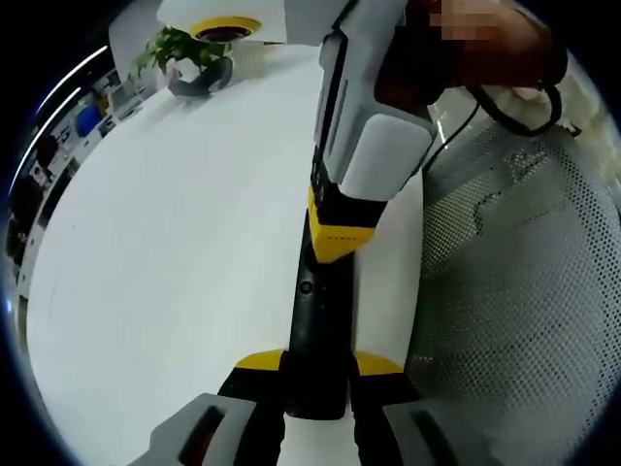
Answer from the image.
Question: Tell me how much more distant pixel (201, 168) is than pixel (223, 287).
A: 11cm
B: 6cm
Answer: B

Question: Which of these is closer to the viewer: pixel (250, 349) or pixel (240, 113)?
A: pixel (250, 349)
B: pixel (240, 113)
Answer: A

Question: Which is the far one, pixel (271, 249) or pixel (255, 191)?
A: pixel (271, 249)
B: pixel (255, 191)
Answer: B

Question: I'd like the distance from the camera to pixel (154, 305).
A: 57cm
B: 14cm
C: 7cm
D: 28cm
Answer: B

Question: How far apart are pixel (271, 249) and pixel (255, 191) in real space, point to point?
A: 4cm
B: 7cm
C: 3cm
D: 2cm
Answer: B

